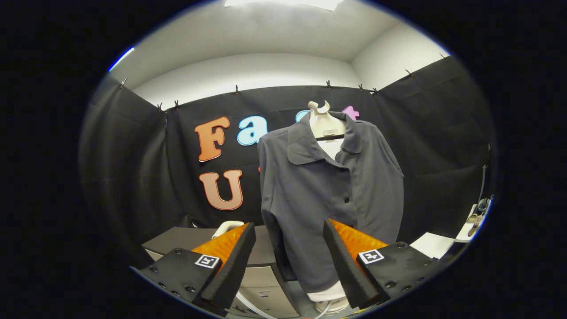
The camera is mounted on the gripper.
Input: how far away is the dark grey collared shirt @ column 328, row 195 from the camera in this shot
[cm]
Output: Maybe 37.0cm.
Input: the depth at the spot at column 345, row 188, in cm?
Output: Estimated at 37.5cm.
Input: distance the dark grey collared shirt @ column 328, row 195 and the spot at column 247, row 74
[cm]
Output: Close to 159.5cm.
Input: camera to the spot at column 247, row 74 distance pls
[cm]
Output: Close to 123.7cm.
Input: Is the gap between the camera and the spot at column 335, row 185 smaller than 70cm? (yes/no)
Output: Yes.
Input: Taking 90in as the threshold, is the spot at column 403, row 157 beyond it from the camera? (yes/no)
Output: No.
